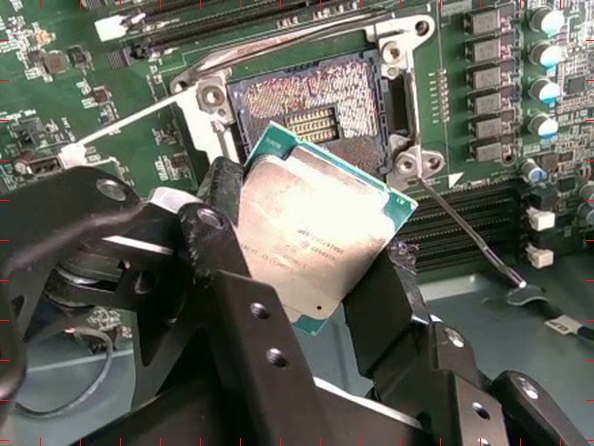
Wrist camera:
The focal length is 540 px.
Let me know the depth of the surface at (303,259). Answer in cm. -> Looks like 14.5 centimeters.
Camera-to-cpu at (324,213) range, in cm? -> Maybe 14.1 centimeters.
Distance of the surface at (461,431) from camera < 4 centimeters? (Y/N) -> N
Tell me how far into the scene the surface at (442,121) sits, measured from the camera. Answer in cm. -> About 22.6 centimeters from the camera.
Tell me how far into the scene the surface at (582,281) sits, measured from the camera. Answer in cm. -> The depth is 24.8 centimeters.
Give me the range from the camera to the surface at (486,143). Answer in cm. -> 22.8 centimeters or so.
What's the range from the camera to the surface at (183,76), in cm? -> Roughly 21.0 centimeters.
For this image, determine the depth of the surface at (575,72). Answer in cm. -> The camera is 22.0 centimeters from the surface at (575,72).
